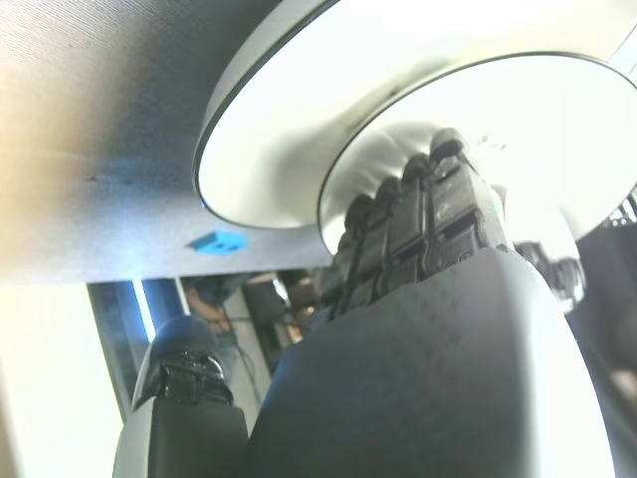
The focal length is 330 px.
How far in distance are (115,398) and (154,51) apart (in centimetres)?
45.8

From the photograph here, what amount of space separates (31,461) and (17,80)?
17.50 inches

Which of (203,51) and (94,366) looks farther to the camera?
(94,366)

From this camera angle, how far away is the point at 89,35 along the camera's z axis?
0.272ft

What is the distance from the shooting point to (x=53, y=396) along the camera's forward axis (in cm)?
37.2

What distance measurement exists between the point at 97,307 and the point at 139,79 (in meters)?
0.45

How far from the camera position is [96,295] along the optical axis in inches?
17.46

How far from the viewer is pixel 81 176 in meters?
0.13

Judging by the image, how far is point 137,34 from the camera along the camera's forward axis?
89mm

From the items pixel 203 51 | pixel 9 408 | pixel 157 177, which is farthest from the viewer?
pixel 9 408

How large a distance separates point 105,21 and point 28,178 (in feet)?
0.25

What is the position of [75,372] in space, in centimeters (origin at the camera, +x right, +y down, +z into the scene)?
(-32.4, 14.5, 39.4)

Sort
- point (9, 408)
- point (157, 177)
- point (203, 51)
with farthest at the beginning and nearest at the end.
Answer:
point (9, 408), point (157, 177), point (203, 51)

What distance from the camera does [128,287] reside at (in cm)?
48.0

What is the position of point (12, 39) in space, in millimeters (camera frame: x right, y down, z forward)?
(-80, -52, 76)

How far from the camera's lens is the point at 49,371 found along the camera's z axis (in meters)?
0.38

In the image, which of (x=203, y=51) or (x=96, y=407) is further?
(x=96, y=407)

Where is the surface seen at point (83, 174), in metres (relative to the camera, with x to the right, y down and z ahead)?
(-0.106, -0.033, 0.133)

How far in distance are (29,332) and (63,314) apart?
1.52 inches

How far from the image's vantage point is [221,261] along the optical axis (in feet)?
1.08

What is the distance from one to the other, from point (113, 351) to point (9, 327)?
0.369ft

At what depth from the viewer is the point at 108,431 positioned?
0.39 meters

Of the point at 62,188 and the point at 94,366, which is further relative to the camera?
the point at 94,366
